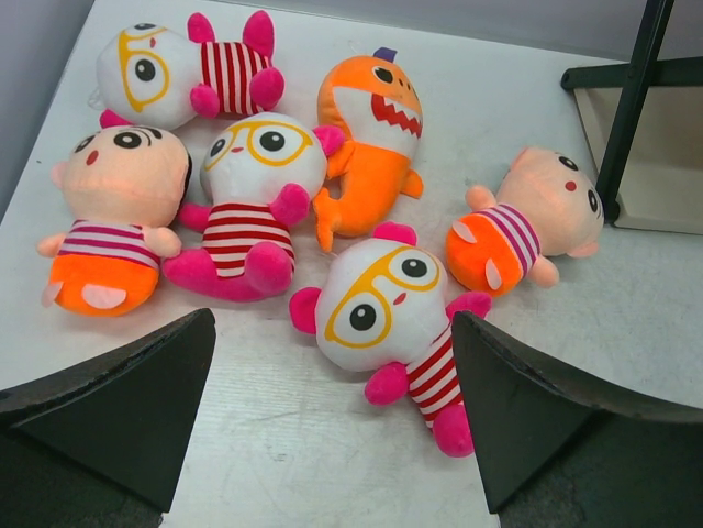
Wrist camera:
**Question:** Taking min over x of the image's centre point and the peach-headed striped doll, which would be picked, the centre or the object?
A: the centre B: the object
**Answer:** B

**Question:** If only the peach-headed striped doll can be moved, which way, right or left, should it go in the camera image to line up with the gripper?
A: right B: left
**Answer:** A

